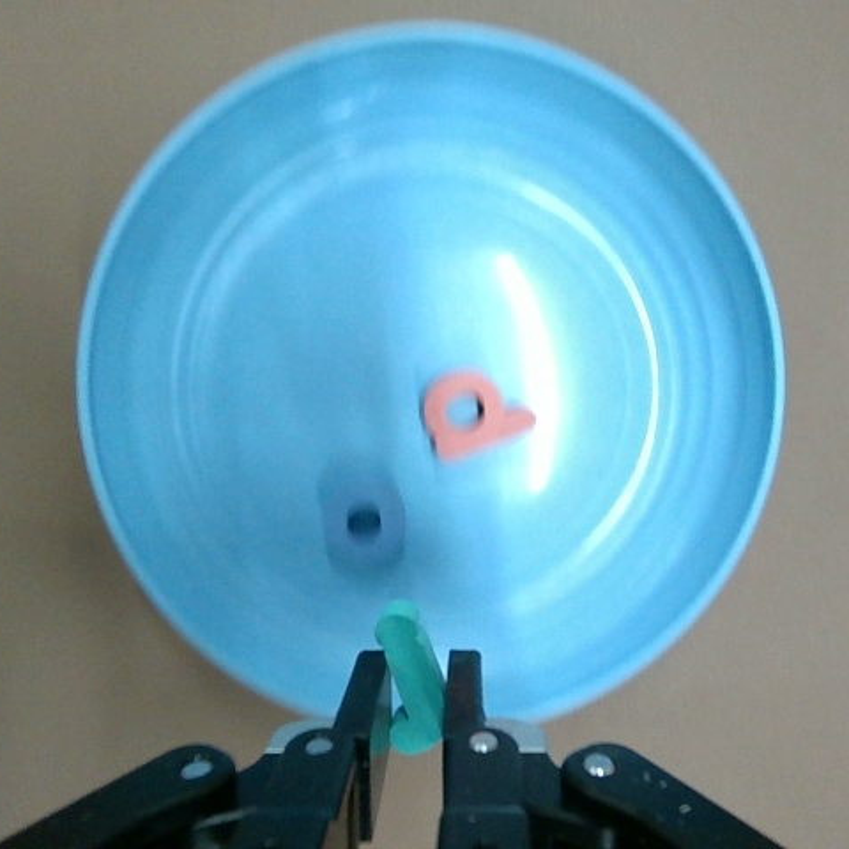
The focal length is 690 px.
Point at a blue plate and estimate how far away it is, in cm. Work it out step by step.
Pixel: (413, 213)
Edge pixels: (78, 364), (782, 376)
Apparent span = √((782 − 78)² + (376 − 364)²) = 704 px
Physical span ≈ 19.5 cm
Distance from the camera = focal length × physical span / apparent span = 690 × 19.5 / 704 = 19.1 cm
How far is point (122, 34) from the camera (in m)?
0.201
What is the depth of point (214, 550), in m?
0.203
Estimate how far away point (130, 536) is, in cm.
18.9
